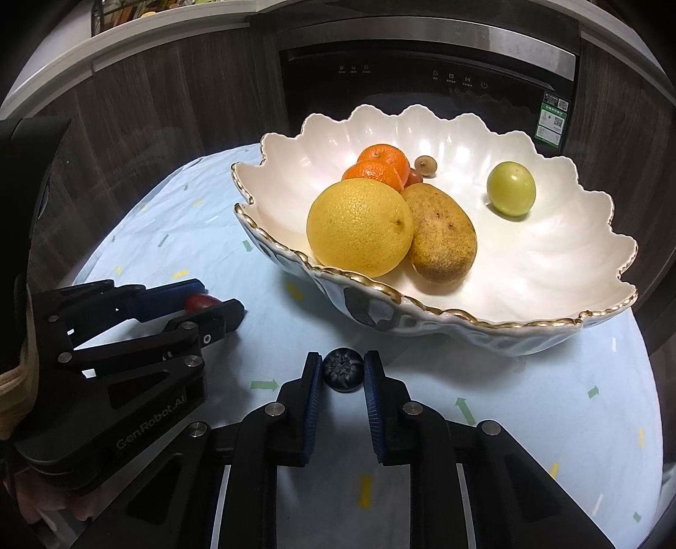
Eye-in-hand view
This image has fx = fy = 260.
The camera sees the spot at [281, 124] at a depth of 552 mm.
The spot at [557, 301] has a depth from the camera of 114 mm.
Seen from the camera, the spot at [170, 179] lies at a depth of 298 mm.
